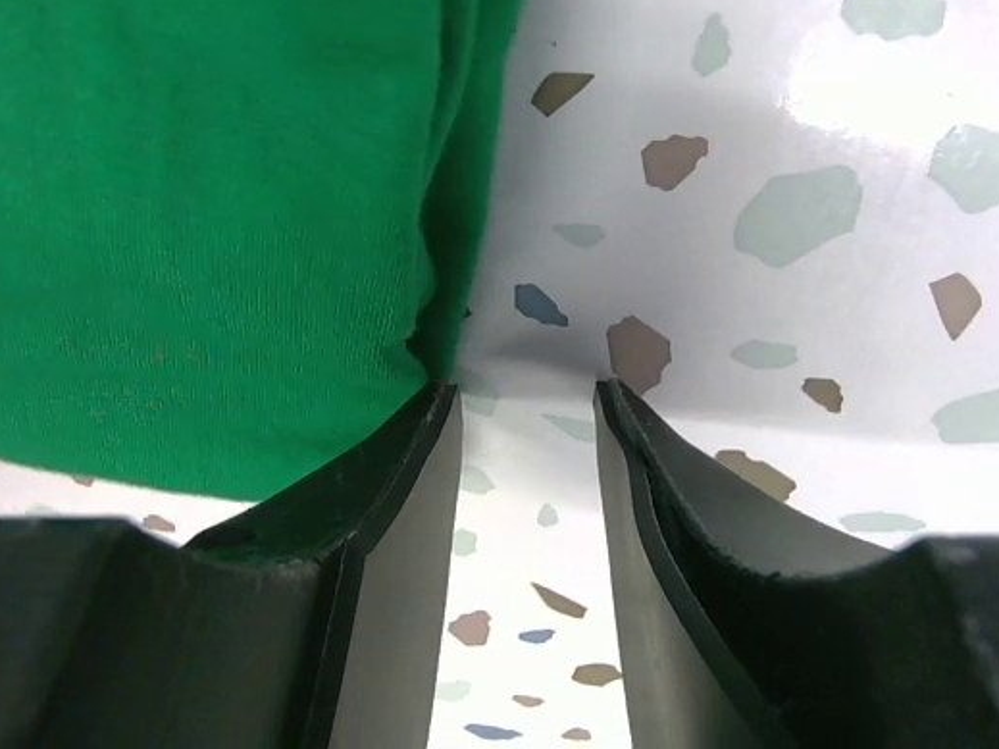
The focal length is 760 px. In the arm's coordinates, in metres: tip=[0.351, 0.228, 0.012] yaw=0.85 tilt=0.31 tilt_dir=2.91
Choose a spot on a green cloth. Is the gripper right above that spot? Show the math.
Green cloth: pixel (203, 51)
Where the gripper would land: (528, 381)
Error right in the image ≈ -0.041 m
Error up in the image ≈ 0.069 m
Image right, in the arm's axes = (cos(yaw), sin(yaw)) = (cos(0.85), sin(0.85)) = (0.660, 0.751)
Image up, in the arm's axes = (-sin(yaw), cos(yaw)) = (-0.751, 0.660)
Move = error right × image right + error up × image up = -0.041 × (0.660, 0.751) + 0.069 × (-0.751, 0.660) = (-0.079, 0.015) m
New position = tip + move = (0.351, 0.228) + (-0.079, 0.015) = (0.272, 0.243) m
Distance to move = √((-0.079)² + 0.015²) = 0.080 m
Lined up (within 0.02 m)? 0.080 ≥ 0.02, so no
